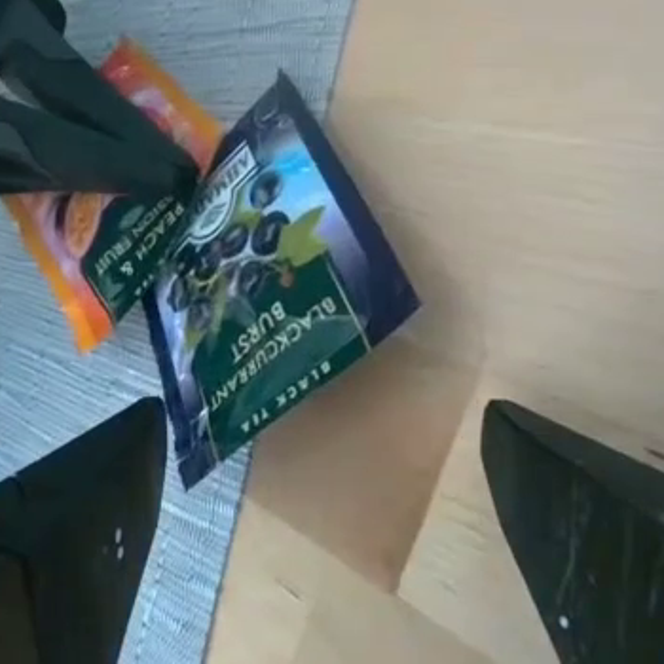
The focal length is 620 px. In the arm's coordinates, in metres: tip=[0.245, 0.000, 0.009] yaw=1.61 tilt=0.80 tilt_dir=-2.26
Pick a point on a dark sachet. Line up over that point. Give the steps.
Dark sachet: pixel (262, 283)
Where the gripper would land: (379, 425)
Gap right in the image ≈ -0.022 m
Gap up in the image ≈ 0.030 m
Image right, in the arm's axes = (cos(yaw), sin(yaw)) = (cos(1.61), sin(1.61)) = (-0.039, 0.999)
Image up, in the arm's axes = (-sin(yaw), cos(yaw)) = (-0.999, -0.039)
Move = gap right · image right + gap up · image up = -0.022 · (-0.039, 0.999) + 0.030 · (-0.999, -0.039) = (-0.029, -0.023) m
Target = tip + move = (0.245, 0.000) + (-0.029, -0.023) = (0.216, -0.023) m
Length of the move = √((-0.029)² + (-0.023)²) = 0.037 m
Lined up to begin with (within 0.02 m)? 0.037 ≥ 0.02, so no
